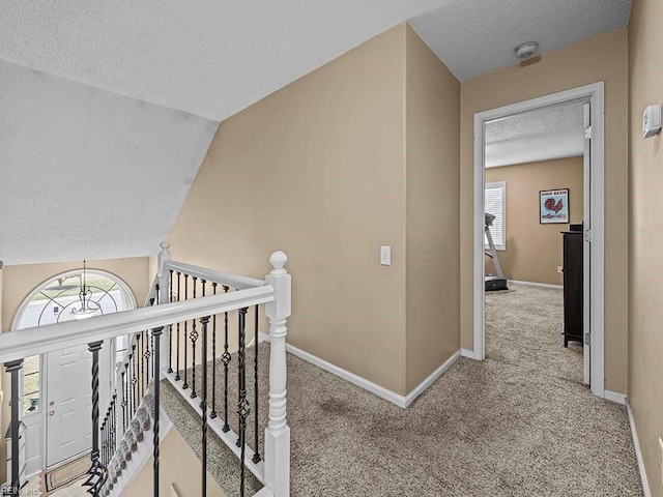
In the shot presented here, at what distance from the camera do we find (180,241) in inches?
187

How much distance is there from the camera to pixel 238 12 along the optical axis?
1.96 metres

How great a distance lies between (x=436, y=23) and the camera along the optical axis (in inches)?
80.1

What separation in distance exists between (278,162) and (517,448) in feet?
8.84

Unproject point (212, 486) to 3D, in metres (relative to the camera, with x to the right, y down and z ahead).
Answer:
(-0.66, 1.31, 1.78)

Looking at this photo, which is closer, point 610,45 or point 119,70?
point 610,45

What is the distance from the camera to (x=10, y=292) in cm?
477

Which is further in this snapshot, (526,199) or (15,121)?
(526,199)

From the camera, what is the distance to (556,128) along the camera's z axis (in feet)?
14.1

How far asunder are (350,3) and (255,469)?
2.53m

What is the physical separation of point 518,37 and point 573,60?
1.44 feet

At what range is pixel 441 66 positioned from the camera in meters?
2.46

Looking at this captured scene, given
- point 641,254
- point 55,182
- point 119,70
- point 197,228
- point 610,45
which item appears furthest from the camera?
point 197,228

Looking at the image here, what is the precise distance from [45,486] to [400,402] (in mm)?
6001

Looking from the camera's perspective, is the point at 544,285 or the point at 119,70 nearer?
the point at 119,70

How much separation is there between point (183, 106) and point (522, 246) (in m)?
6.20

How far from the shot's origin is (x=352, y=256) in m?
2.35

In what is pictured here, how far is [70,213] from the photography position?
3.79 m

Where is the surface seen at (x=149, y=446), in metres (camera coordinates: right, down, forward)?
(-1.34, 1.46, 2.38)

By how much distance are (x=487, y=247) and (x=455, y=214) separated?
14.0 feet

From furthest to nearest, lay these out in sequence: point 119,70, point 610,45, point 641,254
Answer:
1. point 119,70
2. point 610,45
3. point 641,254

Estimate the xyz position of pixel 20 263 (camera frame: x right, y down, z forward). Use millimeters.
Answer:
(-4113, 198, 4262)

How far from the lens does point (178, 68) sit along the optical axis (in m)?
2.57
